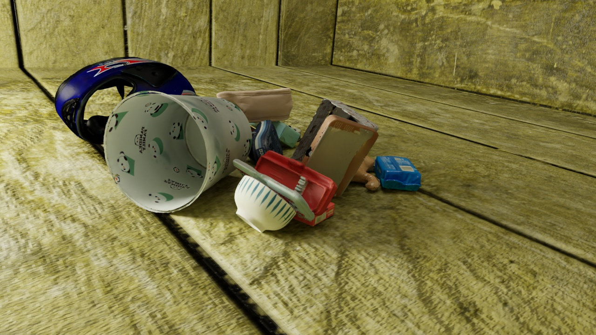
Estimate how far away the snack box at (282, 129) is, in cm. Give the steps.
Opposite edges: (250, 122), (297, 142)
True size ≈ 15.7 cm
Apparent size = √((297 - 250)² + (142 - 122)²) = 51 px
Focal length ≈ 430 px
Distance from the camera = focal length · true size / apparent size = 430 · 15.7 / 51 = 132.4 cm
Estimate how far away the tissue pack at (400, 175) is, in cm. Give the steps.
Opposite edges: (375, 174), (421, 174)
True size ≈ 11.2 cm
Apparent size = 421 - 375 = 46 px
Distance from the camera = focal length · true size / apparent size = 430 · 11.2 / 46 = 104.7 cm
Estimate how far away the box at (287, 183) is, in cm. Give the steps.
Opposite edges: (235, 159), (314, 225)
True size ≈ 19.7 cm
Apparent size = √((314 - 235)² + (225 - 159)²) = 103 px
Distance from the camera = focal length · true size / apparent size = 430 · 19.7 / 103 = 82.2 cm
